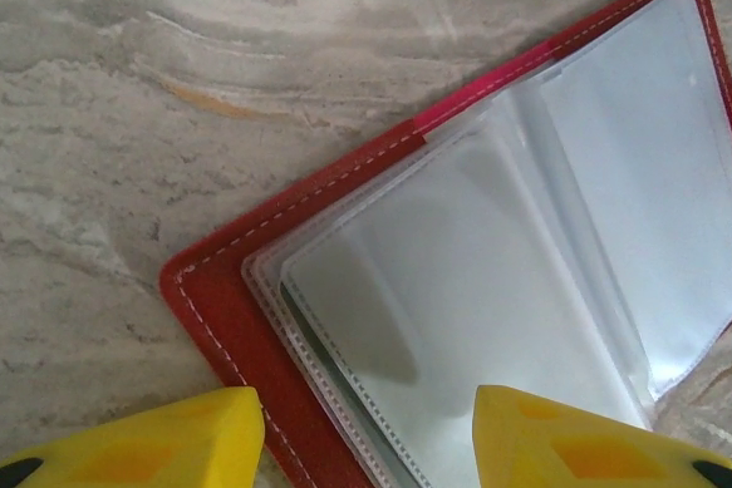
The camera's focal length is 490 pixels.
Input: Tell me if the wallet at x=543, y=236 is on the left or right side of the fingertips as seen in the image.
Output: Right
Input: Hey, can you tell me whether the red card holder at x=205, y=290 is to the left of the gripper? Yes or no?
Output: Yes
